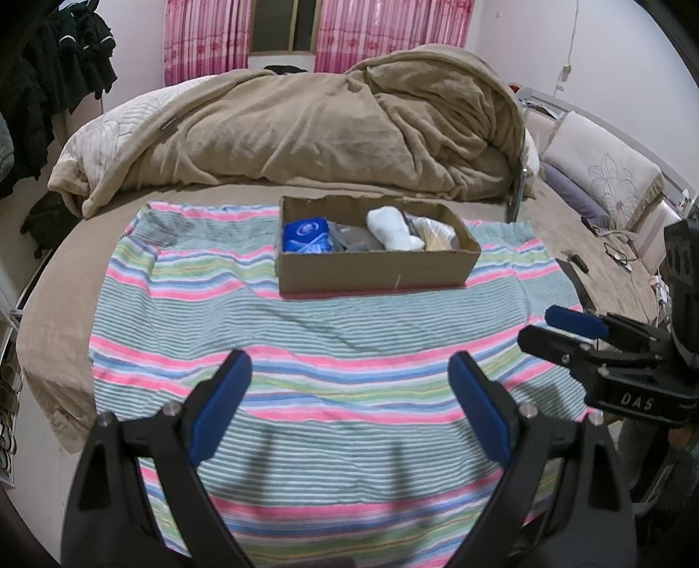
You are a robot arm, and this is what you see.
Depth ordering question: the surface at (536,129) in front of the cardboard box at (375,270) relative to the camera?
no
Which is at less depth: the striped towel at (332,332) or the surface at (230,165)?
the striped towel at (332,332)
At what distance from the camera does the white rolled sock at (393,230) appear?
33.1 cm
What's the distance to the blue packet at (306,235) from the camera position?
30.9 cm
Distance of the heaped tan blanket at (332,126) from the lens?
49.7 cm
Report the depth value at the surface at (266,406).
19.4 cm
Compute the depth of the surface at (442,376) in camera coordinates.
27.8 cm
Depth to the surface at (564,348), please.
11.2 cm
